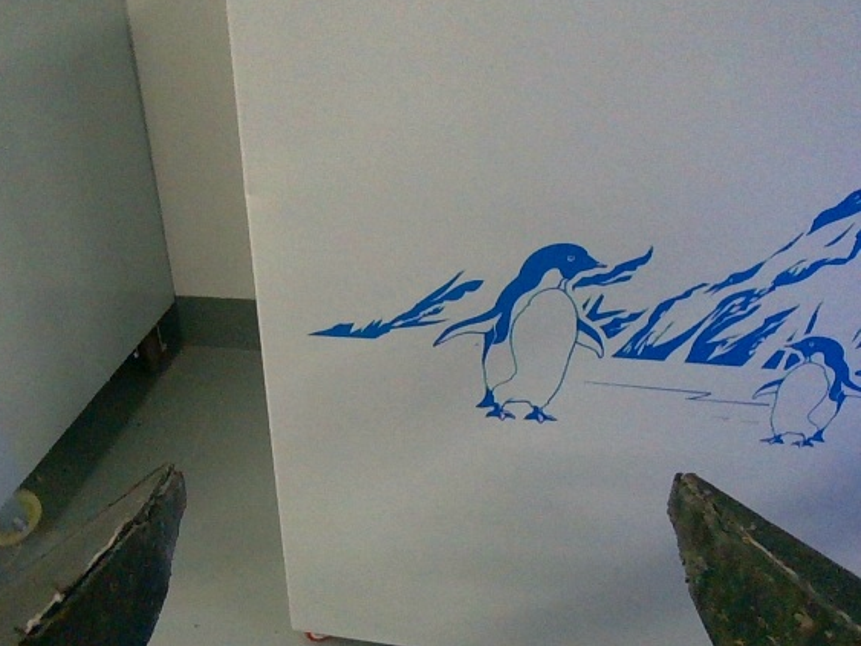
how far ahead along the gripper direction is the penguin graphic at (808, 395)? 229 mm
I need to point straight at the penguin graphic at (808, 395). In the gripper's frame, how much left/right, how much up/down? 256 mm to the right, then 131 mm down
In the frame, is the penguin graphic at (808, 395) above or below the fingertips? above
